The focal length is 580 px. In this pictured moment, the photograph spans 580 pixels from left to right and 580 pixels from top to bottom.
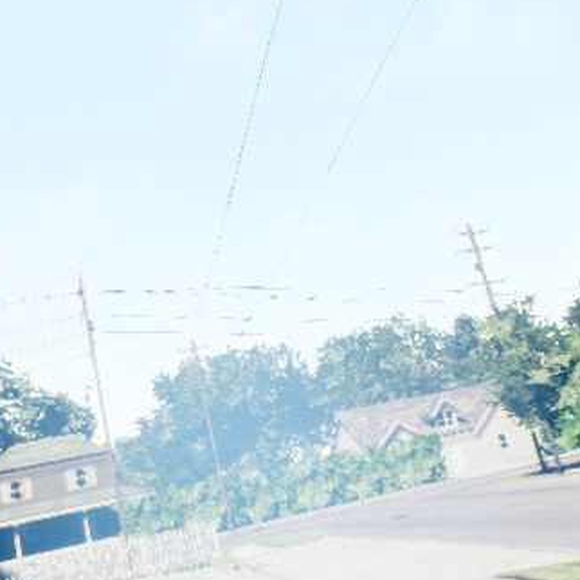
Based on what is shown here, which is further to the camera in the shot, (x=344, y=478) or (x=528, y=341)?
(x=344, y=478)

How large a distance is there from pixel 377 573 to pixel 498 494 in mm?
12785

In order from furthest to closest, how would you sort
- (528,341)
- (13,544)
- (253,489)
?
(13,544) > (253,489) > (528,341)

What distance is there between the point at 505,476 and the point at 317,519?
34.0 feet

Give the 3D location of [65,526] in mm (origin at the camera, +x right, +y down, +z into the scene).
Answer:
(-17798, 18998, 41626)

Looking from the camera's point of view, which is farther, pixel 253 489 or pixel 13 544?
pixel 13 544

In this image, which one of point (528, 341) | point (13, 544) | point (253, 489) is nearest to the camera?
point (528, 341)

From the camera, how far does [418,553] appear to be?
10.7m

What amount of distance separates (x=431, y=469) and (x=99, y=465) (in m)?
25.9

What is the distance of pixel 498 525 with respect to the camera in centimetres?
1272

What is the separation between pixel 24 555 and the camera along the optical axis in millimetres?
39967

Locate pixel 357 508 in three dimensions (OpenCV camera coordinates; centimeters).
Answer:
(352, 1183, 2920)

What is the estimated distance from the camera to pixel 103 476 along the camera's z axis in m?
44.0

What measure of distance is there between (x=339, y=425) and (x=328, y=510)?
2294cm

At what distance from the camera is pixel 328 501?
1425 inches

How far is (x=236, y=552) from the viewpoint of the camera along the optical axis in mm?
18309

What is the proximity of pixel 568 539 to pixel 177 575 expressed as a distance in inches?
389

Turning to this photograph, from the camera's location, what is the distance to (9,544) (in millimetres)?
39969

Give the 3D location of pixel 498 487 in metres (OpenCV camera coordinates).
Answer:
(8.57, 8.46, 23.62)

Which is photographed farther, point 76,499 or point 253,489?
point 76,499

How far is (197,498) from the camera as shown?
111 feet

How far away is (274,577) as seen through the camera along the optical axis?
11.6 m

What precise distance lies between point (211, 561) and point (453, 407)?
1539 inches
